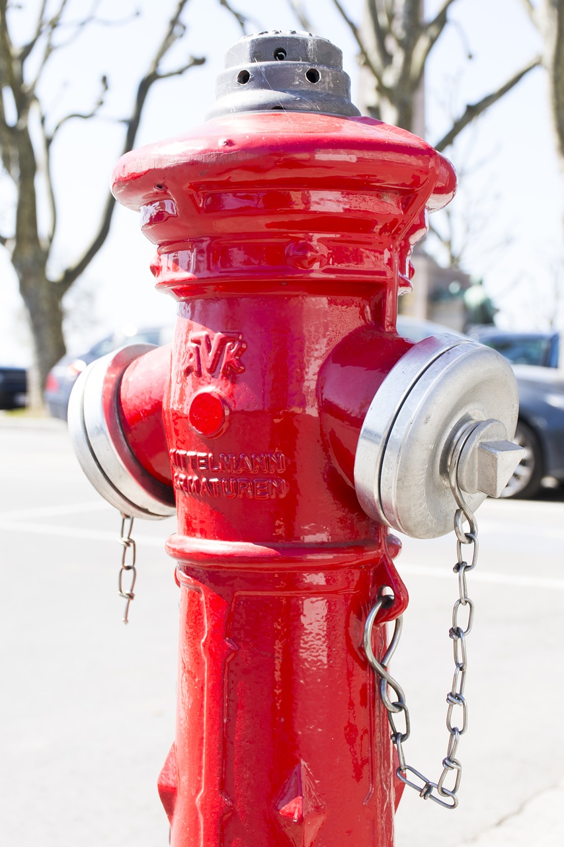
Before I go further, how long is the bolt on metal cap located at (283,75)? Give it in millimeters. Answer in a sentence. End to end, the bolt on metal cap located at (283,75) spans about 85 millimeters.
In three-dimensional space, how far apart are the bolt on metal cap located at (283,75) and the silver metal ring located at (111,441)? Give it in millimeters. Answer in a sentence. The estimated distance from the silver metal ring located at (111,441) to the bolt on metal cap located at (283,75) is 276 millimeters.
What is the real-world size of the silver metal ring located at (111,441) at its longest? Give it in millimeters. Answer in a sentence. End to end, the silver metal ring located at (111,441) spans about 114 millimeters.
